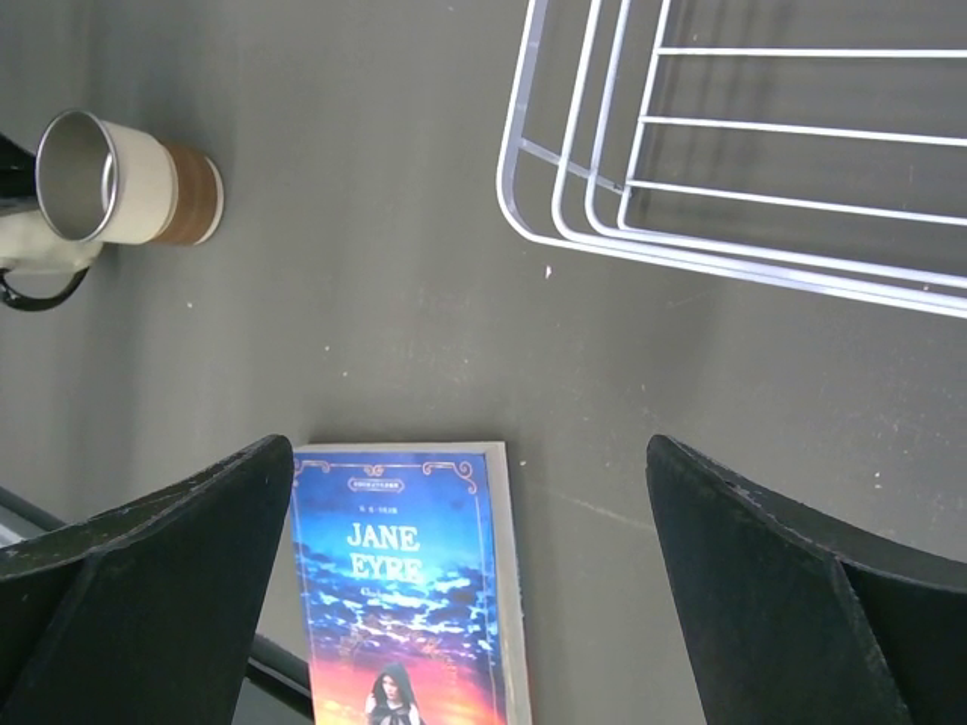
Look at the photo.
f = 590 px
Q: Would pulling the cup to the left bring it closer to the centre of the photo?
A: No
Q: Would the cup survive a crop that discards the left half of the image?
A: No
